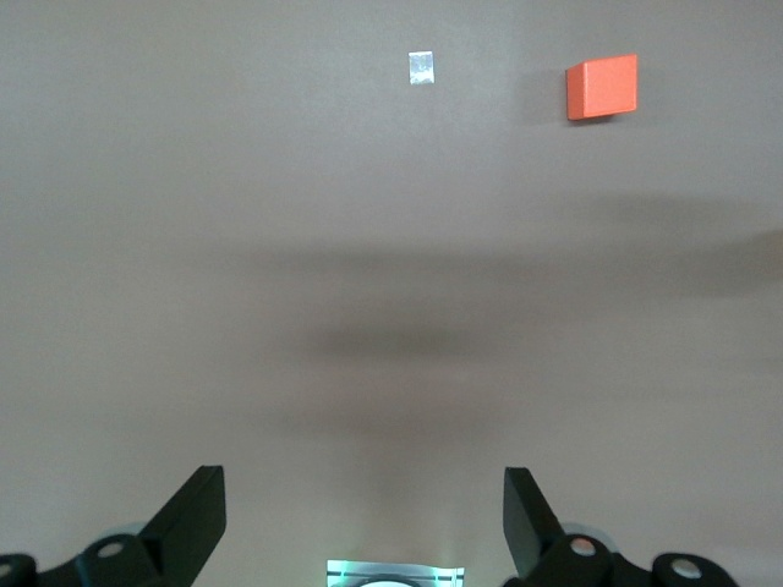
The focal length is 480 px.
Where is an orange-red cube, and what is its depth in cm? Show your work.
Location: (602, 84)
Edges: (598, 58), (606, 115)
Span in the image = √((606 - 598)² + (115 - 58)²) = 58 px
Real span ≈ 5.2 cm
Depth = focal length · real span / span in the image = 480 · 5.2 / 58 = 43.0 cm
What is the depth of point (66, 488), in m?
0.64
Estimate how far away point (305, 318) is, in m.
0.56
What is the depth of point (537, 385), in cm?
58.3
